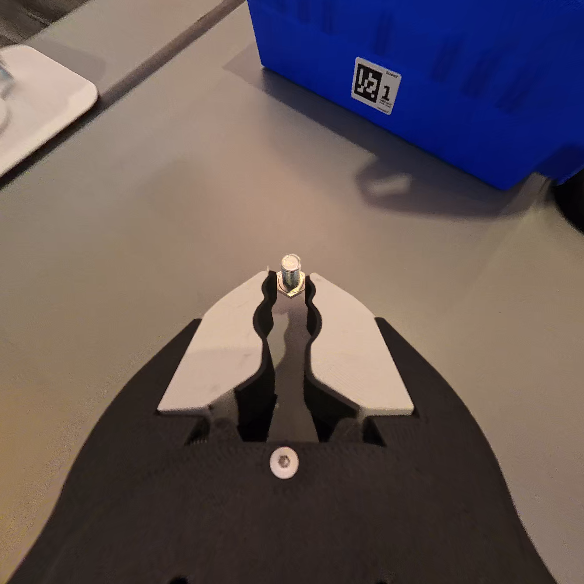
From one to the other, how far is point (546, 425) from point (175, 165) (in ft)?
1.08

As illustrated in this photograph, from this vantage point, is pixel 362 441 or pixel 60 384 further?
pixel 60 384

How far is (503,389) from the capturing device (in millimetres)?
152

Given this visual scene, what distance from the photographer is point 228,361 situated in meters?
0.08

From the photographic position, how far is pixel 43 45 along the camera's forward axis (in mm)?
289

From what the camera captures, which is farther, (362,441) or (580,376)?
(580,376)

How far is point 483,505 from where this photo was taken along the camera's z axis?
0.156 feet

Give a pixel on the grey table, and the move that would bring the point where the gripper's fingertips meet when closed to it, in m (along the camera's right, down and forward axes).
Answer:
(158, 205), offset (-0.113, -0.064, 0.064)

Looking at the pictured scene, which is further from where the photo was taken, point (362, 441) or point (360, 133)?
point (360, 133)

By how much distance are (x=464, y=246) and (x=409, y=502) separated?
190 millimetres

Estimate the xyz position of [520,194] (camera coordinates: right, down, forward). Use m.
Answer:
(0.182, -0.077, 0.195)

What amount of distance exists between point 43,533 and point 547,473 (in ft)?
0.71

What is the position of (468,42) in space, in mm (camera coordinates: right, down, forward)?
(100, -141, 139)

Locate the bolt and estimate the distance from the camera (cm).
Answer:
(290, 274), 11.6 cm

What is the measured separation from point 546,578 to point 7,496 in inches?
9.64

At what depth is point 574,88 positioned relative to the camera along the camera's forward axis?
0.13 metres

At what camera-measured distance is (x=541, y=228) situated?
18.5 centimetres

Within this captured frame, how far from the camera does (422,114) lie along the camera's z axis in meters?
0.19

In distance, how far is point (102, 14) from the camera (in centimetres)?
30.4

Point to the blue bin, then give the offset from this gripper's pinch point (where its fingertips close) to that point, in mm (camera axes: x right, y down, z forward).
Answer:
(442, 79), offset (99, -131, 17)
